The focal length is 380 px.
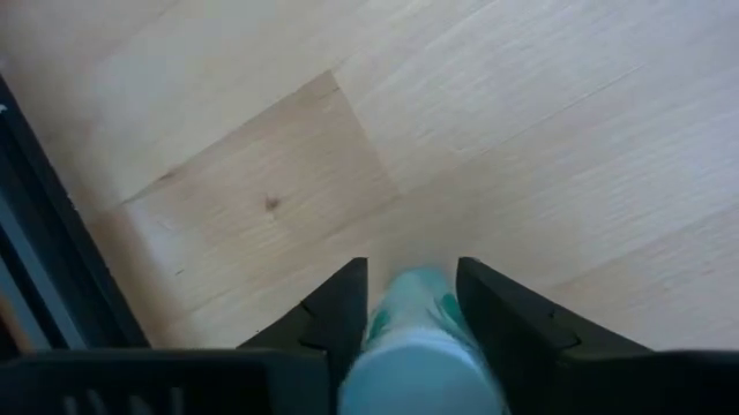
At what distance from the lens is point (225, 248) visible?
0.133 meters

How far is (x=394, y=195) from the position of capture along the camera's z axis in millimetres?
122

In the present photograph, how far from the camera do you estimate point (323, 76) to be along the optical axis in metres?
0.123

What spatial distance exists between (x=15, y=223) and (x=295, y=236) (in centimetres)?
9.4

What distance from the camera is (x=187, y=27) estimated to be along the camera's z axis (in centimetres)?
12.9

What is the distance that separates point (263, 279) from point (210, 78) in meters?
0.072

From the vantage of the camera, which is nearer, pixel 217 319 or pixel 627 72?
pixel 627 72

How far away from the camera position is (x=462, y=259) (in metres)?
0.101

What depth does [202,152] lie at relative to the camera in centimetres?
13.2

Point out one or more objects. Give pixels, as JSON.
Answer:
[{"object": "tiny medicine bottle", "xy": [410, 317]}]

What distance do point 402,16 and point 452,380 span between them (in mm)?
106

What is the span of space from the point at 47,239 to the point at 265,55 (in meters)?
0.099

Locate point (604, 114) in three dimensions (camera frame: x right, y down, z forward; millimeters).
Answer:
(69, -29, 110)

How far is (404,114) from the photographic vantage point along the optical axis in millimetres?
119

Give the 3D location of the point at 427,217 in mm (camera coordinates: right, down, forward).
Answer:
(18, 2, 121)

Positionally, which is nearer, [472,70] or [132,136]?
[472,70]

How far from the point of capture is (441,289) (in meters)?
0.104

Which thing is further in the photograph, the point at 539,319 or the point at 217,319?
the point at 217,319
